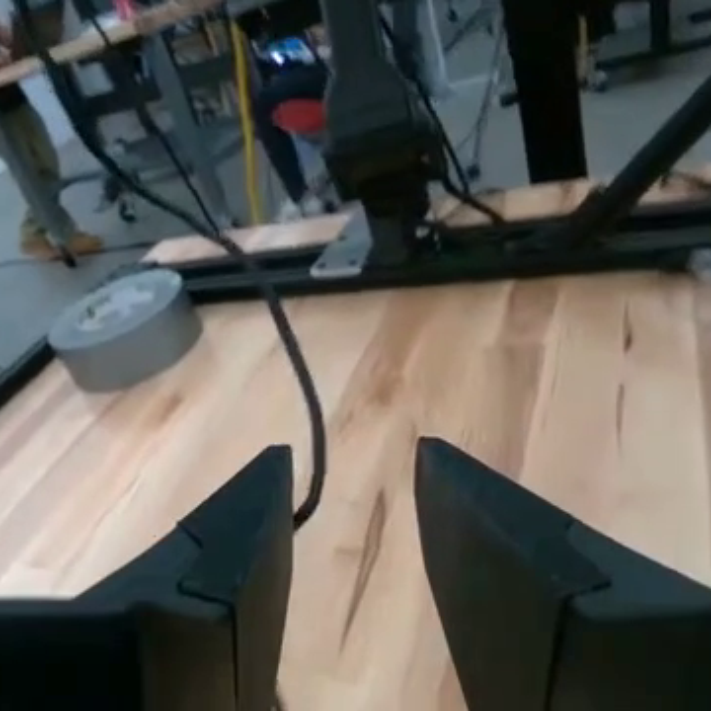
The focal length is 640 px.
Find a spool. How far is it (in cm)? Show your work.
Location: (125, 332)
Endpoints: (62, 363), (188, 300)
Apparent size = sqrt((188 - 62)^2 + (363 - 300)^2) = 141 px
Actual size ≈ 12.5 cm
Depth = focal length * actual size / apparent size = 640 * 12.5 / 141 = 56.7 cm
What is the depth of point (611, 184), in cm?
45.2
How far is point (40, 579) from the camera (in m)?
0.40
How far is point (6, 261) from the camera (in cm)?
378.5
